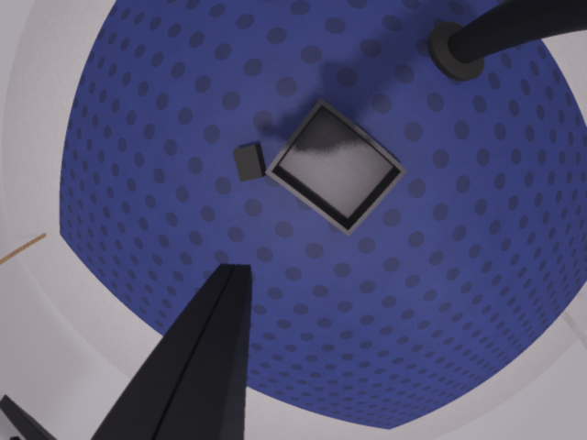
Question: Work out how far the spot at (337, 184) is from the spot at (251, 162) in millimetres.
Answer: 117

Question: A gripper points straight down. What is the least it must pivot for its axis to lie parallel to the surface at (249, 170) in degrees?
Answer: 90

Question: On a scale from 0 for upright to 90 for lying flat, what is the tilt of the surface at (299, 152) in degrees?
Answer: 90

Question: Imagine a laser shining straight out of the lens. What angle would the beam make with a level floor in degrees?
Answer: 67

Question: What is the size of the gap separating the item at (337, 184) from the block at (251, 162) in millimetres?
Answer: 9

